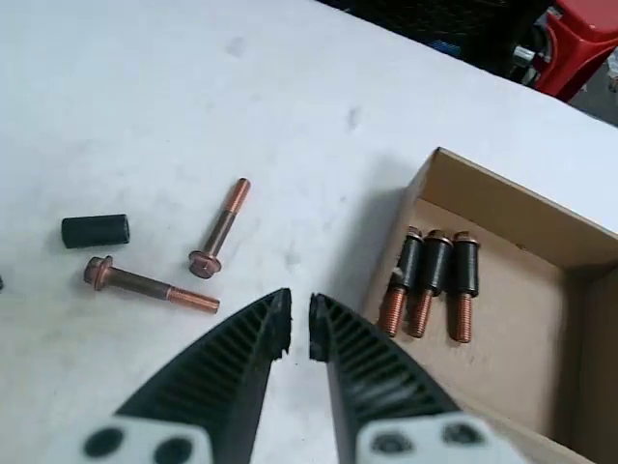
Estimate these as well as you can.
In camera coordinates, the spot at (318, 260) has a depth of 0.28 m.
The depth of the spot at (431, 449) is 0.07 m.
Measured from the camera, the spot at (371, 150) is 0.33 m away.
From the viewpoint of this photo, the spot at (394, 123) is 0.34 m away.
